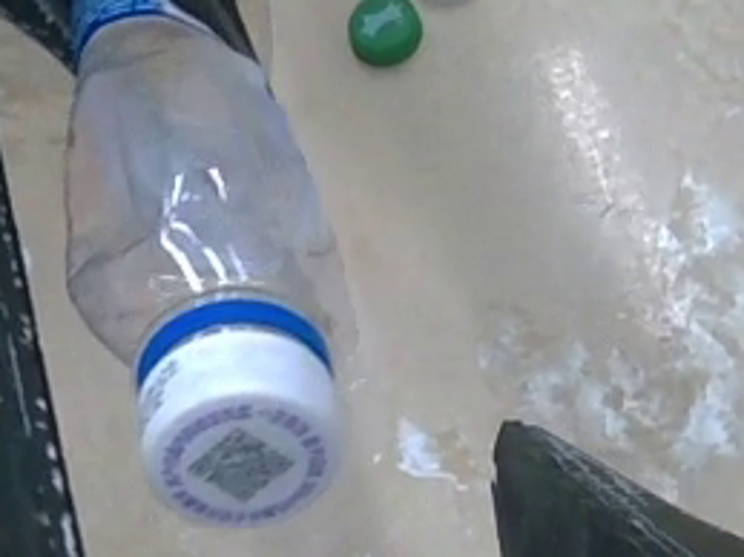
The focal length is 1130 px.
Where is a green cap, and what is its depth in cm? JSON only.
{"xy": [383, 24], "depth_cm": 46.1}
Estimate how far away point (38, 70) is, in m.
0.531
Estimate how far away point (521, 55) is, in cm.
45.3
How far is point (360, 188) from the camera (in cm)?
46.0
